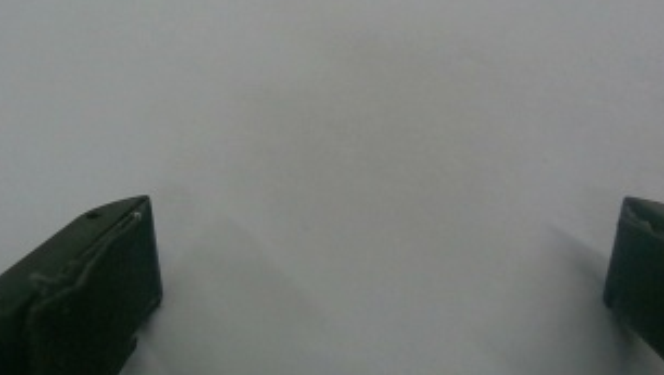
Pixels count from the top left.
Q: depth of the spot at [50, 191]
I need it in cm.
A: I'd estimate 11.7 centimetres.
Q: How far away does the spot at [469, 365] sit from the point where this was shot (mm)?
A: About 99 millimetres.
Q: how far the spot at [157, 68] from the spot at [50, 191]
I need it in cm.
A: Roughly 4.2 centimetres.
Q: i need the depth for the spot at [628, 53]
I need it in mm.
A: 128 millimetres.
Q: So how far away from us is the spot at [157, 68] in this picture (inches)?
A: The camera is 5.1 inches from the spot at [157, 68].
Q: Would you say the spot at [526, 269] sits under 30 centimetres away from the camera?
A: Yes.
